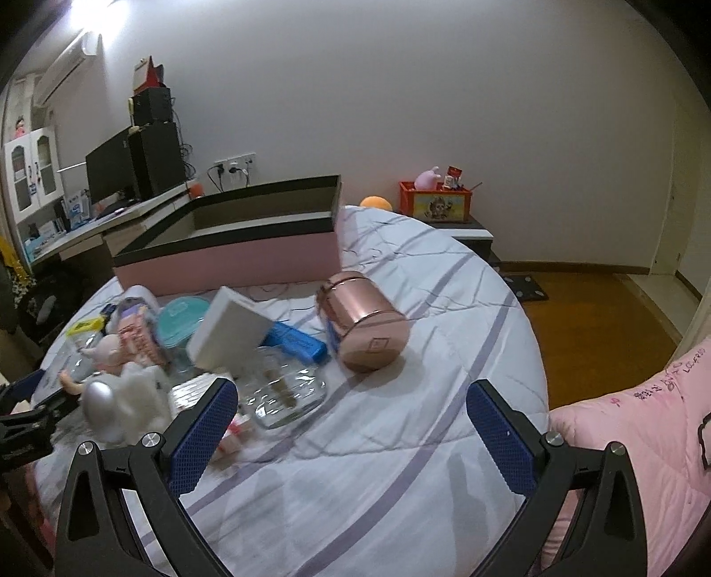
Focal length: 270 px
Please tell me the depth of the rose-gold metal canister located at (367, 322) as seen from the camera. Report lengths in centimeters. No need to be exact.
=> 15 cm.
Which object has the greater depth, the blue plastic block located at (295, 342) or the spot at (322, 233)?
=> The spot at (322, 233).
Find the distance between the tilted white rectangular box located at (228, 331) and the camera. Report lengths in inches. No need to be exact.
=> 6 in.
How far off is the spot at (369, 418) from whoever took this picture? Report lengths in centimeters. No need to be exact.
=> 13 cm.
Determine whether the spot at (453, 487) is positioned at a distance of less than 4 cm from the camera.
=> Nope.
